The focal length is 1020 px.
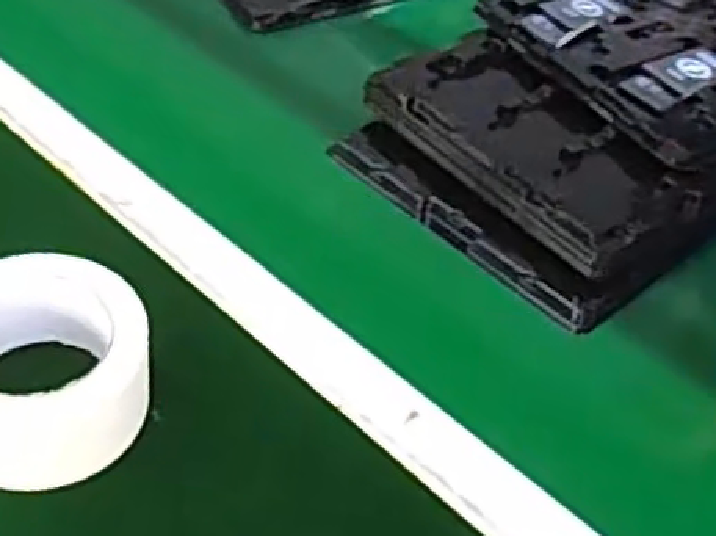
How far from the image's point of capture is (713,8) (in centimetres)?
84.3

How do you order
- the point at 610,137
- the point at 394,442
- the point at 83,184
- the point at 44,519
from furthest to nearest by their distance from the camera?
the point at 610,137 → the point at 83,184 → the point at 394,442 → the point at 44,519

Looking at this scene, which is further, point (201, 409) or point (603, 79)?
point (603, 79)

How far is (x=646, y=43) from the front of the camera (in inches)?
30.86

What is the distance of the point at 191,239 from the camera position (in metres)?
0.630

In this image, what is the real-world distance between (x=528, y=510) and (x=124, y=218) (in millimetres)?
293

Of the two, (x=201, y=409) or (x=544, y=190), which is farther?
(x=544, y=190)

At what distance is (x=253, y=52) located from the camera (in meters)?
0.852

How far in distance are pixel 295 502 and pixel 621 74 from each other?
419 millimetres

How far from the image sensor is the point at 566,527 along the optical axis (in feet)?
1.705

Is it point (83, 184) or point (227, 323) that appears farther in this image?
point (83, 184)

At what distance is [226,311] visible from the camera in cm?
58.2

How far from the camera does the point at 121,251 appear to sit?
2.011 feet

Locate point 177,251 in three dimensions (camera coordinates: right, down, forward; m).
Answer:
(-0.109, -0.010, 0.611)

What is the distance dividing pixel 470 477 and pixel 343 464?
64 mm

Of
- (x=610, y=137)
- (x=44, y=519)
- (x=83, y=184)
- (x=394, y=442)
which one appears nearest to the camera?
(x=44, y=519)

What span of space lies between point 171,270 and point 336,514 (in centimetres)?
17.9

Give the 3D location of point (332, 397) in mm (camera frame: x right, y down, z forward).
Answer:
(-14, 69, 555)

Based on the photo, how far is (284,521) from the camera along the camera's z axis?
19.95 inches

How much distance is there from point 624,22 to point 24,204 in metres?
0.473

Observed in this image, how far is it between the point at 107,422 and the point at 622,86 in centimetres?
44.9

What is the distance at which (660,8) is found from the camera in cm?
82.4

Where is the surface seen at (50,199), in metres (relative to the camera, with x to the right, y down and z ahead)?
(-0.197, -0.043, 0.642)
